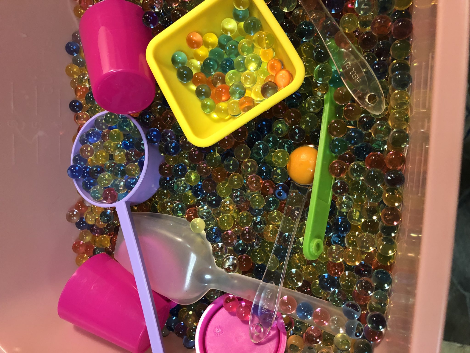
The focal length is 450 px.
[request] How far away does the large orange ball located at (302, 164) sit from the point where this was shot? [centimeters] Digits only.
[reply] 28.2
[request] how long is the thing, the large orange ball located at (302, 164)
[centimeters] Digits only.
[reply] 2.4
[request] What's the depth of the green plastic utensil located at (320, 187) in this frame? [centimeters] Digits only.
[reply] 27.3
